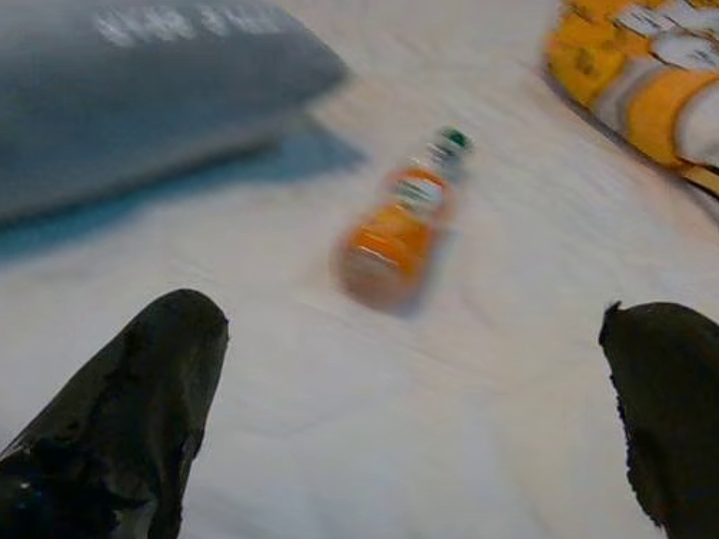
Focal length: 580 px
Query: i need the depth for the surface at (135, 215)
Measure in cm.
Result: 48.4 cm
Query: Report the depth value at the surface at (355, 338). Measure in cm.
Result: 36.7 cm
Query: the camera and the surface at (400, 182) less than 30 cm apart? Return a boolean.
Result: False
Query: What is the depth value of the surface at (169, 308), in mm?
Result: 96 mm
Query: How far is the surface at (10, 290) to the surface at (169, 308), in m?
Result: 0.393 m
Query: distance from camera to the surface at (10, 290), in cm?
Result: 42.2 cm
